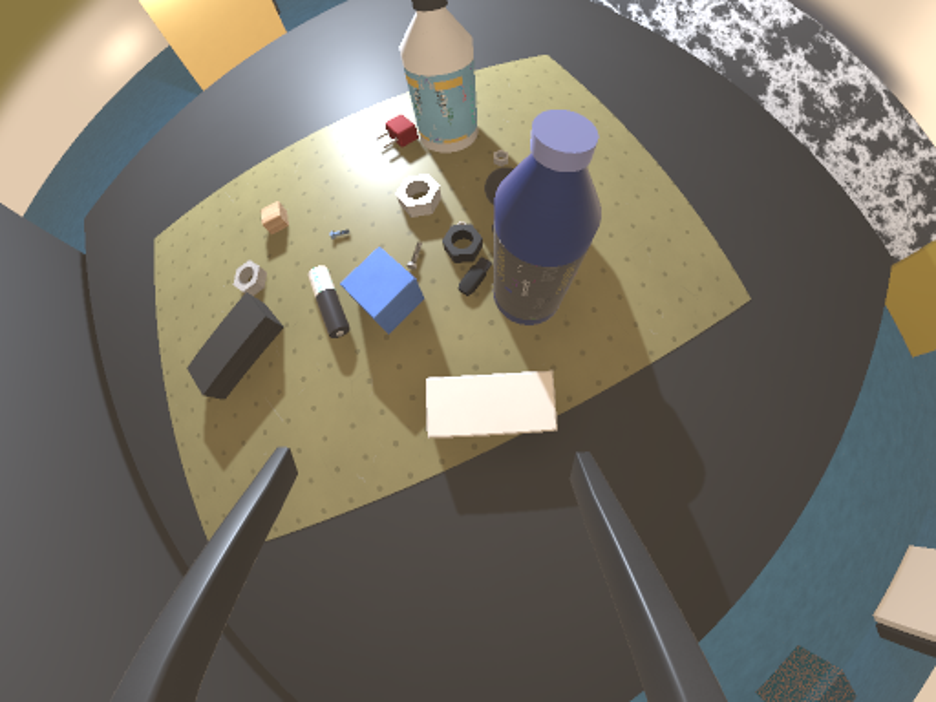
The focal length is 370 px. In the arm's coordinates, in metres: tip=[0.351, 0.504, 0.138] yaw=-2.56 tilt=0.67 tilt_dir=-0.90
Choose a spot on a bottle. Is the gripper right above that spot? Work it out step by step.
Bottle: pixel (545, 218)
Spot straight below the gripper: (466, 448)
Error right in the picture: about 0.049 m
Error up in the picture: about 0.115 m
Picture right, in the arm's axes = (cos(yaw), sin(yaw)) = (cos(-2.56), sin(-2.56)) = (-0.836, -0.549)
Picture up, in the arm's axes = (-sin(yaw), cos(yaw)) = (0.549, -0.836)
Move = error right * picture right + error up * picture up = 0.049 * (-0.836, -0.549) + 0.115 * (0.549, -0.836) = (0.022, -0.123) m
Target = tip + move = (0.351, 0.504) + (0.022, -0.123) = (0.373, 0.381) m
Distance to move = sqrt(0.022^2 + (-0.123)^2) = 0.125 m
Lined up (within 0.02 m)? 0.125 >= 0.02, so no
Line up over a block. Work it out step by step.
Block: pixel (490, 404)
Spot straight below the gripper: (466, 448)
Error right in the picture: about 0.020 m
Error up in the picture: about 0.034 m
Picture right, in the arm's axes = (cos(yaw), sin(yaw)) = (cos(-2.56), sin(-2.56)) = (-0.836, -0.549)
Picture up, in the arm's axes = (-sin(yaw), cos(yaw)) = (0.549, -0.836)
Move = error right * picture right + error up * picture up = 0.020 * (-0.836, -0.549) + 0.034 * (0.549, -0.836) = (0.002, -0.039) m
Target = tip + move = (0.351, 0.504) + (0.002, -0.039) = (0.353, 0.465) m
Distance to move = sqrt(0.002^2 + (-0.039)^2) = 0.039 m
Already lined up (within 0.02 m)? 0.039 >= 0.02, so no
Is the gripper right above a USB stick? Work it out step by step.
USB stick: pixel (474, 276)
Spot straight below the gripper: (466, 448)
Error right in the picture: about 0.008 m
Error up in the picture: about 0.149 m
Picture right, in the arm's axes = (cos(yaw), sin(yaw)) = (cos(-2.56), sin(-2.56)) = (-0.836, -0.549)
Picture up, in the arm's axes = (-sin(yaw), cos(yaw)) = (0.549, -0.836)
Move = error right * picture right + error up * picture up = 0.008 * (-0.836, -0.549) + 0.149 * (0.549, -0.836) = (0.075, -0.129) m
Target = tip + move = (0.351, 0.504) + (0.075, -0.129) = (0.426, 0.375) m
Distance to move = sqrt(0.075^2 + (-0.129)^2) = 0.149 m
Lined up (within 0.02 m)? 0.149 >= 0.02, so no
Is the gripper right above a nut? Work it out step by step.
Nut: pixel (457, 236)
Spot straight below the gripper: (466, 448)
Error right in the picture: about -0.008 m
Error up in the picture: about 0.194 m
Picture right, in the arm's axes = (cos(yaw), sin(yaw)) = (cos(-2.56), sin(-2.56)) = (-0.836, -0.549)
Picture up, in the arm's axes = (-sin(yaw), cos(yaw)) = (0.549, -0.836)
Move = error right * picture right + error up * picture up = -0.008 * (-0.836, -0.549) + 0.194 * (0.549, -0.836) = (0.113, -0.158) m
Target = tip + move = (0.351, 0.504) + (0.113, -0.158) = (0.464, 0.346) m
Distance to move = sqrt(0.113^2 + (-0.158)^2) = 0.194 m
Lined up (within 0.02 m)? 0.194 >= 0.02, so no
